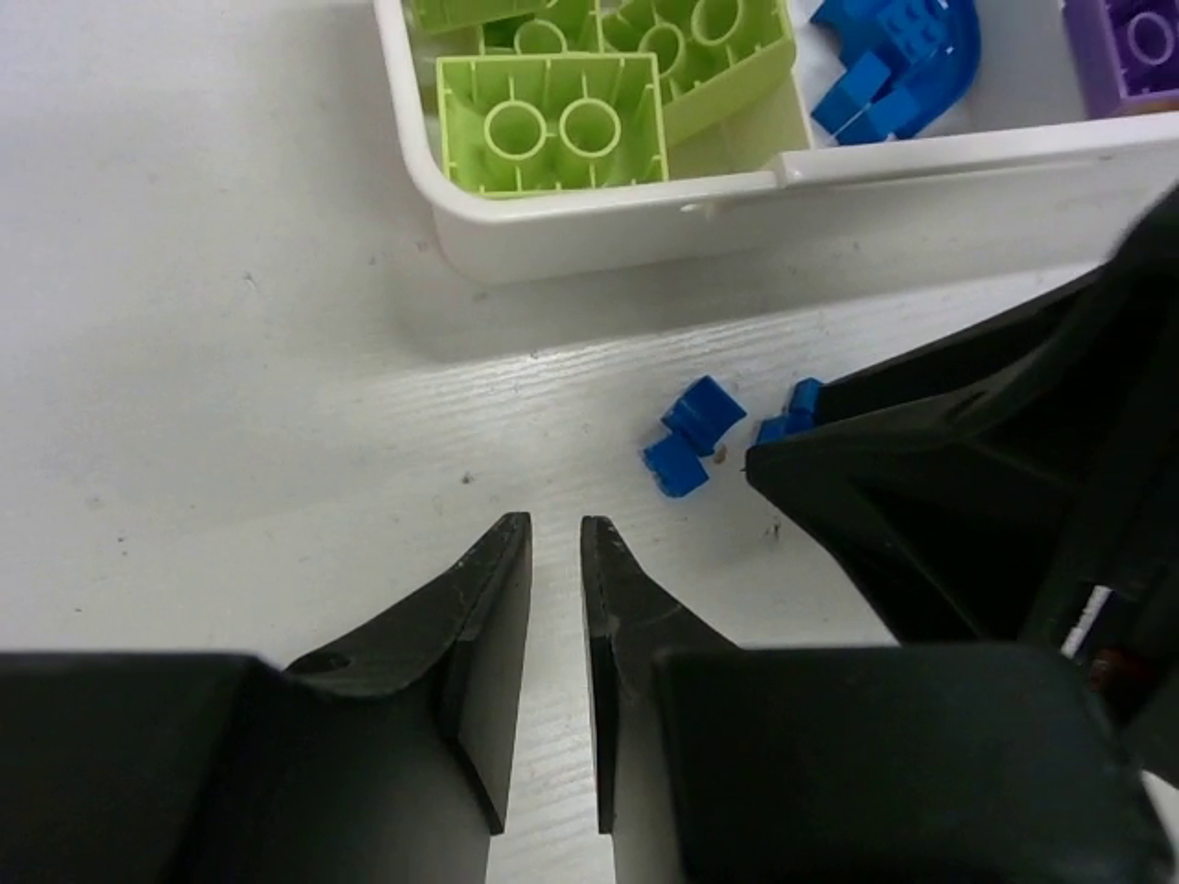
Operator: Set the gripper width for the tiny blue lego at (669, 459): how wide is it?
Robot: 0.5 in
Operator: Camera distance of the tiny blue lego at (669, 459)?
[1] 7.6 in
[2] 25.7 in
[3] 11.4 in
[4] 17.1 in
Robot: [1]
